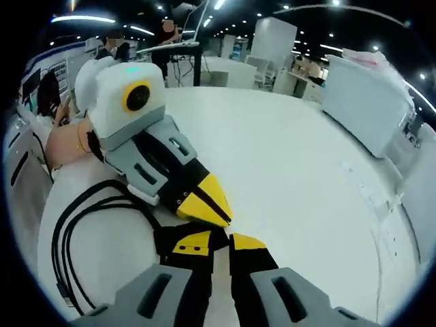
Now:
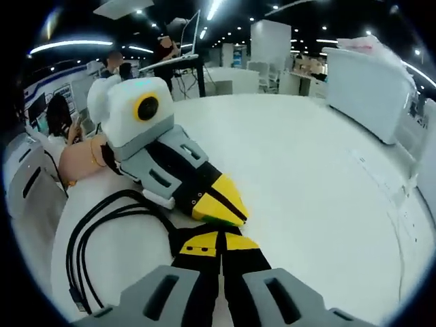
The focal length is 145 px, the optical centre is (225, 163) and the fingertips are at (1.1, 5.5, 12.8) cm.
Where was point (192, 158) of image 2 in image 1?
[180, 153]
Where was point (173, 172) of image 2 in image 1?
[159, 167]
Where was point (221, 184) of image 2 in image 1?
[207, 184]
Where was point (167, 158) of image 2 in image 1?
[154, 152]
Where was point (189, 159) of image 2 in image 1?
[177, 155]
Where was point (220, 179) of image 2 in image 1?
[207, 179]
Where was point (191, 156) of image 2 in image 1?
[180, 151]
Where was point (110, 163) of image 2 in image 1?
[96, 150]
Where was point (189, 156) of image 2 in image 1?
[178, 151]
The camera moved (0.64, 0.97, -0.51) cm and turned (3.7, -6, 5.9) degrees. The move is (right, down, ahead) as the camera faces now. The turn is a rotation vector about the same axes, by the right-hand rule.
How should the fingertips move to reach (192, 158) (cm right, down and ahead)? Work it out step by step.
Match in image 1: (180, 153)
Lens distortion: small
Corrected for the turn = (180, 153) rotated by (-3.7, 6, -5.9) degrees = (196, 166)
Disparity in y = 166 − 158 = 8 px, too small to triangulate
Estimated depth ≈ 14.4 cm
Right of the camera = (x − centre x) × depth ÷ focal length = (192 − 225) × 14.4 ÷ 145 = -3.3 cm
Down from the camera = (y − centre y) × depth ÷ focal length = (158 − 163) × 14.4 ÷ 145 = -0.5 cm
Offset = (right, down, depth) − fingertips = (-3.3, -0.5, 14.4) − (1.1, 5.5, 12.8) = (-4.4, -6.0, 1.6) cm
Would closing now pinch that exact spot? no
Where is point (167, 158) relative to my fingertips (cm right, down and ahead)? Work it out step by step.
Match in image 1: (154, 152)
Lens distortion: small
Corrected for the turn = (154, 152) rotated by (-3.7, 6, -5.9) degrees = (172, 168)
Disparity in y = 168 − 158 = 10 px
Pixels from centre = 168 − 163 = 5 px
Depth = (focal length × move down − pixels from centre × move ahead) ÷ disparity = (145 × 0.97 − 5 × (-0.51)) ÷ 10 = (140.65 − (-2.55)) ÷ 10 = 143.2 ÷ 10 = 14.3 cm
Right of the camera ≈ -6.2 cm
Down from the camera ≈ -0.6 cm
Offset = (right, down, depth) − fingertips = (-6.2, -0.6, 14.3) − (1.1, 5.5, 12.8) = (-7.3, -6.1, 1.5) cm
Would closing now pinch that exact spot? no
